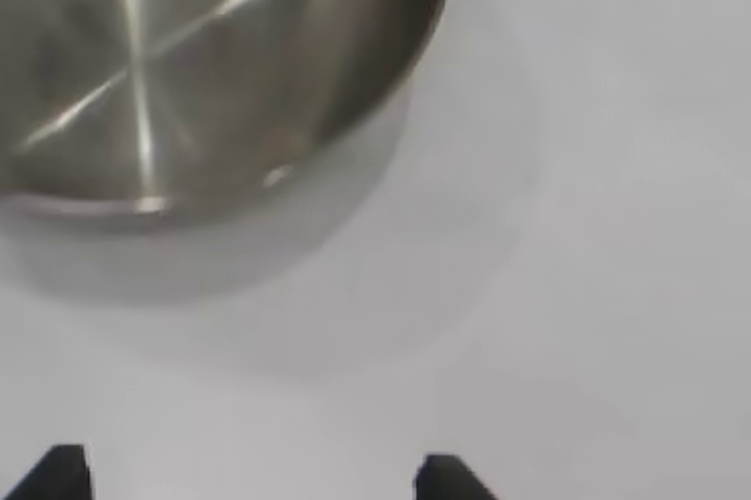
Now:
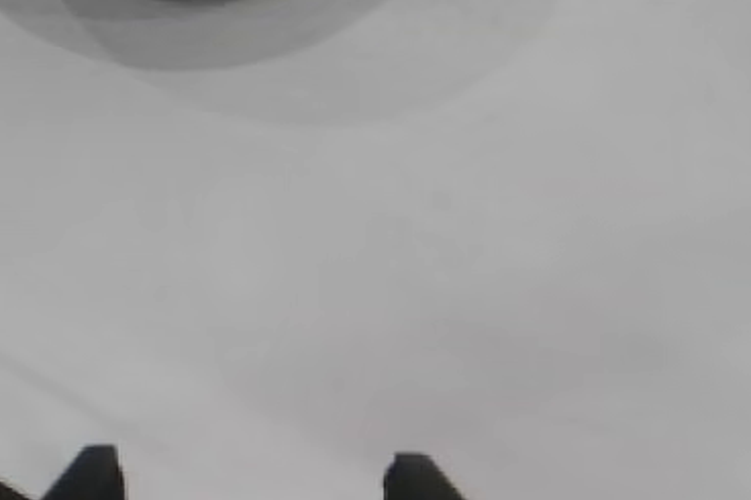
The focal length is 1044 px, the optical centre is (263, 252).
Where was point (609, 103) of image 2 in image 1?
[571, 307]
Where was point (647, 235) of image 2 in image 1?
[608, 458]
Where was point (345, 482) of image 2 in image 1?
out of view
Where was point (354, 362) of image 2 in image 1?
out of view
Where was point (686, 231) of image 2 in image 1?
[647, 453]
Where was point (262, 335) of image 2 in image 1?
out of view
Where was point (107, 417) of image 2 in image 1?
out of view
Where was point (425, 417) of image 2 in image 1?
out of view
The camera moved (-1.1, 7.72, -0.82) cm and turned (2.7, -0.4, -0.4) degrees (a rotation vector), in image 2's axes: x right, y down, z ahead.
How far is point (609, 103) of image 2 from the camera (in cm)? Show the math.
Match in image 1: (571, 307)
Lens distortion: small
With the camera's turn undone = (571, 307) rotated by (-2.7, 0.4, 0.4) degrees = (580, 359)
Disparity in y = 359 - 103 = 256 px
Pixels from centre = 359 - 252 = 107 px
Depth = (focal length · move down - pixels from centre · move ahead) / disparity = (1044 · 7.72 - 107 · (-0.82)) / 256 = (8059.68 - (-87.74)) / 256 = 8147.42 / 256 = 31.8 cm
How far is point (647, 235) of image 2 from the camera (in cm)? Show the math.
Match in image 1: (608, 458)
Lens distortion: small
With the camera's turn undone = (608, 458) rotated by (-2.7, 0.4, 0.4) degrees = (618, 513)
Disparity in y = 513 - 235 = 278 px
Pixels from centre = 513 - 252 = 261 px
Depth = (focal length · move down - pixels from centre · move ahead) / disparity = (1044 · 7.72 - 261 · (-0.82)) / 278 = (8059.68 - (-214.02)) / 278 = 8273.7 / 278 = 29.8 cm
